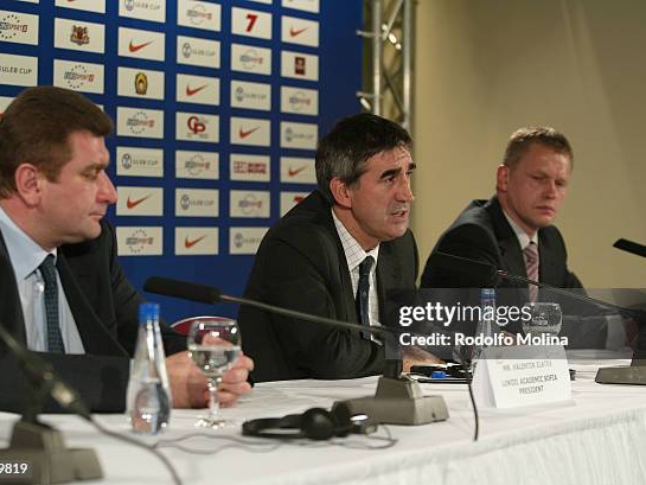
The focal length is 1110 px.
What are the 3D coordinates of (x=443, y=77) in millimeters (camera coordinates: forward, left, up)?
(6181, -671, 914)

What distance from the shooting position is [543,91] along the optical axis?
6.14m

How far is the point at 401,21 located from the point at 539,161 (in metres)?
1.90

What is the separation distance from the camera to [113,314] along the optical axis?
2.71 m

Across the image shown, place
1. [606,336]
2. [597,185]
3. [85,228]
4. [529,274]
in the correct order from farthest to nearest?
[597,185] → [529,274] → [606,336] → [85,228]

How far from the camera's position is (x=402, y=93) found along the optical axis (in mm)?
5943

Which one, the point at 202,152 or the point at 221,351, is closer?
the point at 221,351

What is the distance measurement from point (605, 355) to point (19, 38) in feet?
8.35

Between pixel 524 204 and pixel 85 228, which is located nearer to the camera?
pixel 85 228

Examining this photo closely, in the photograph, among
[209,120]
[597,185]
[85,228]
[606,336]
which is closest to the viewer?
[85,228]

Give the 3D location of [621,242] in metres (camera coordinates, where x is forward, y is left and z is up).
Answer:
(3.15, -0.84, 0.00)

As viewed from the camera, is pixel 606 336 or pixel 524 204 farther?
pixel 524 204

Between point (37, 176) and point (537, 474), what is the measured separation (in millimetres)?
1277

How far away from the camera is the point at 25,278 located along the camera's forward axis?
2.51 metres

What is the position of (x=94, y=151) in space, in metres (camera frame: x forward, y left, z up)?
(2.56, 0.53, 0.21)

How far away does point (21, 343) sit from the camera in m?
2.31

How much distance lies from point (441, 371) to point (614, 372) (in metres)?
0.42

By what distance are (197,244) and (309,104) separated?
0.94m

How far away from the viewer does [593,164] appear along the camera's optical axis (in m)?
6.01

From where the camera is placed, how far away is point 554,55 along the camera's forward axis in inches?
240

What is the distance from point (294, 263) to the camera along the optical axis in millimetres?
3062

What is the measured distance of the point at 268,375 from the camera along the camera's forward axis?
119 inches

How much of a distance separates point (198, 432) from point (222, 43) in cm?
332
